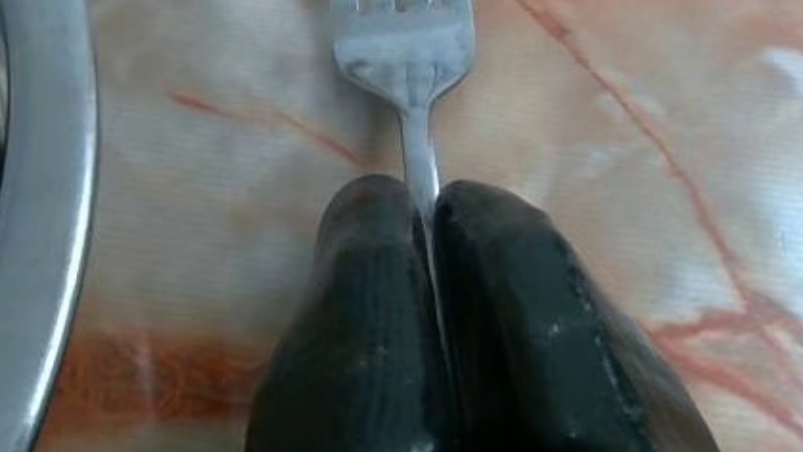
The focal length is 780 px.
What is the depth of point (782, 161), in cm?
11.9
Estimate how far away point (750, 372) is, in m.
0.103
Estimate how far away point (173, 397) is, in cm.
9.9
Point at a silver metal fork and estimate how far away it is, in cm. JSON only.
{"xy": [403, 43], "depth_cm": 12.7}
